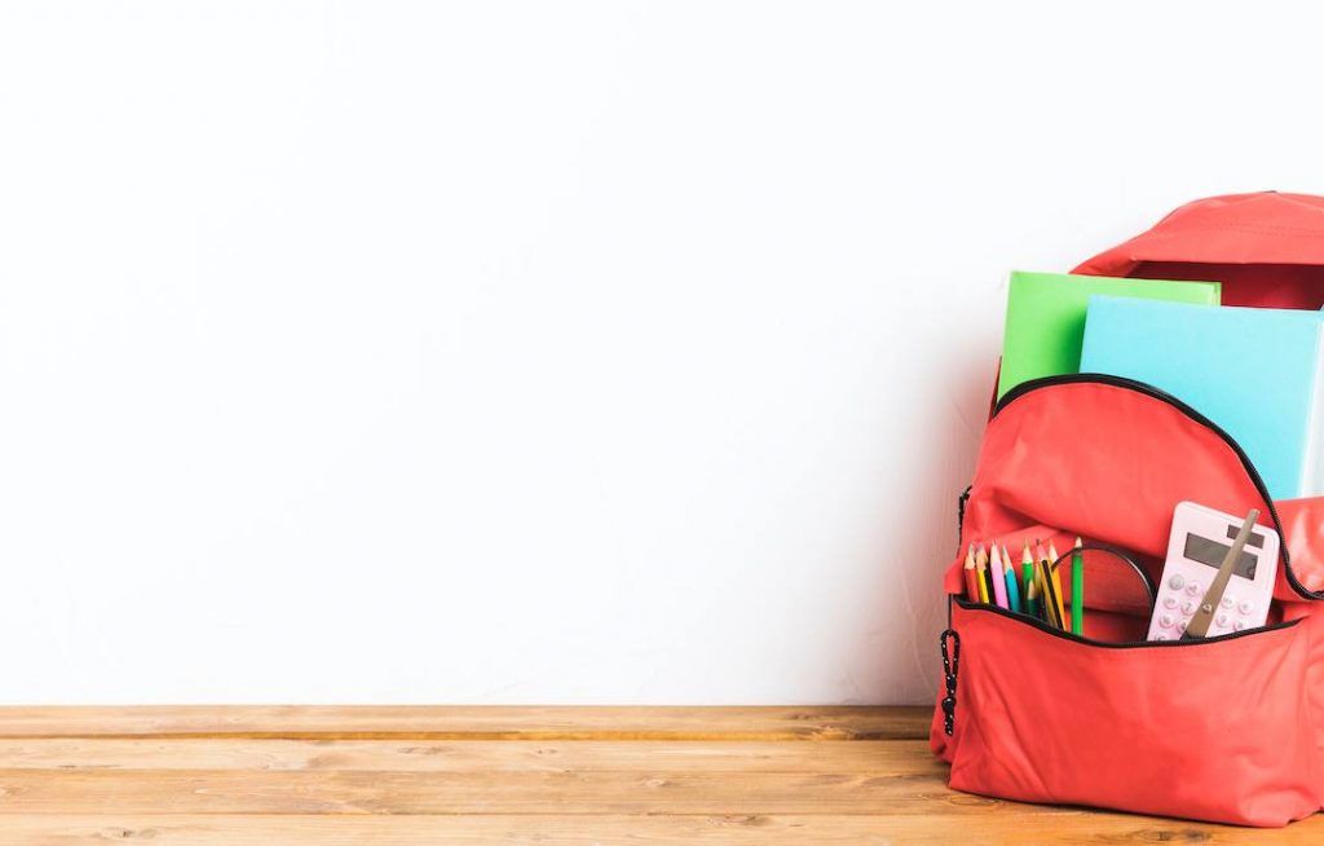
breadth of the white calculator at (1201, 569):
0.08m
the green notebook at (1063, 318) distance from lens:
1.26m
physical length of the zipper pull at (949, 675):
0.08m
